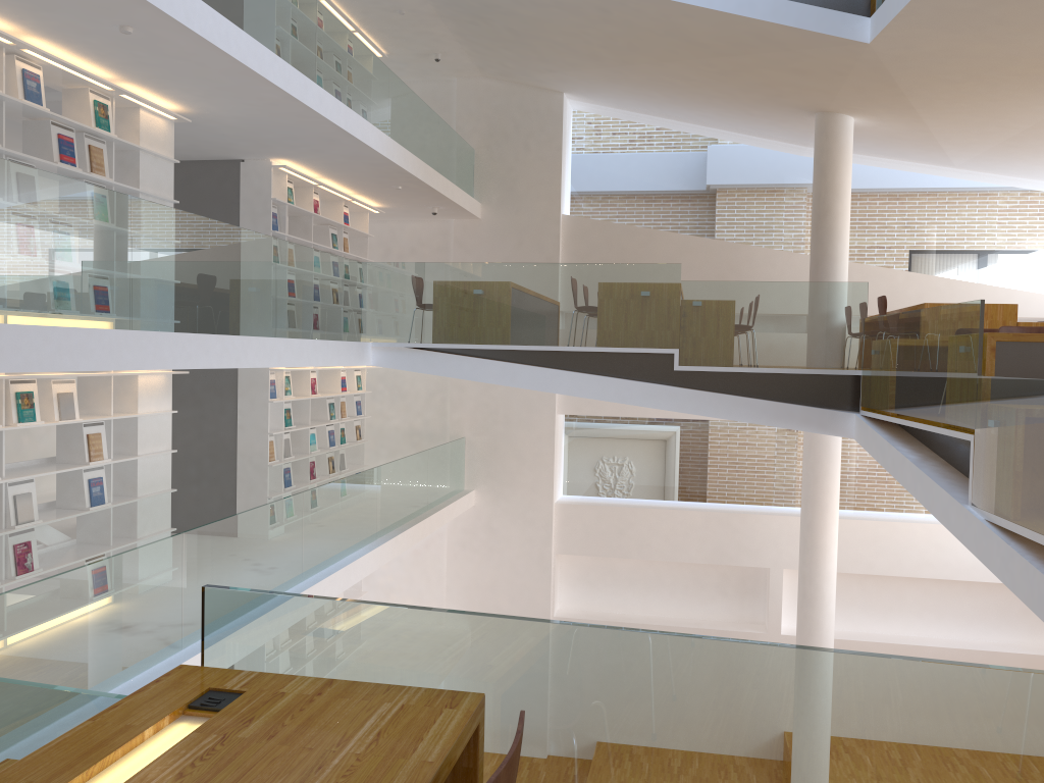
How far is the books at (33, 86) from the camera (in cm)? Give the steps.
Opposite edges: (22, 68), (42, 105)
Physical size ~ 27.6 cm
Size in pixels = sqrt((42 - 22)**2 + (105 - 68)**2) = 42 px
Focal length ~ 900 px
Distance from the camera = focal length * physical size / size in pixels = 900 * 27.6 / 42 = 591.4 cm
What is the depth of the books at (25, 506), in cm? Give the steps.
Opposite edges: (22, 492), (26, 524)
Physical size ~ 20.5 cm
Size in pixels = sqrt((26 - 22)**2 + (524 - 492)**2) = 32 px
Distance from the camera = focal length * physical size / size in pixels = 900 * 20.5 / 32 = 576.6 cm
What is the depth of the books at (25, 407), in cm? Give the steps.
Opposite edges: (24, 391), (27, 422)
Physical size ~ 20.3 cm
Size in pixels = sqrt((27 - 24)**2 + (422 - 391)**2) = 31 px
Distance from the camera = focal length * physical size / size in pixels = 900 * 20.3 / 31 = 589.4 cm
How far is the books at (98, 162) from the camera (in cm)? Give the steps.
Opposite edges: (96, 146), (98, 174)
Physical size ~ 20.7 cm
Size in pixels = sqrt((98 - 96)**2 + (174 - 146)**2) = 28 px
Distance from the camera = focal length * physical size / size in pixels = 900 * 20.7 / 28 = 665.4 cm
